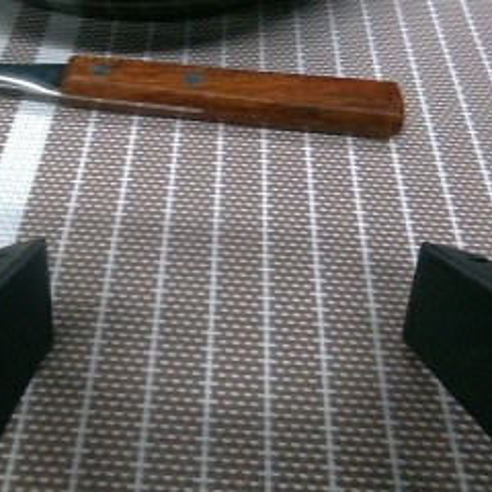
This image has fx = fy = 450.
Give your best guess for how wide the reddish wooden handle at (351, 107) is. -> The reddish wooden handle at (351, 107): about 0.015 metres.
What is the longest dimension of the reddish wooden handle at (351, 107)? -> I make the reddish wooden handle at (351, 107) about 0.097 metres.
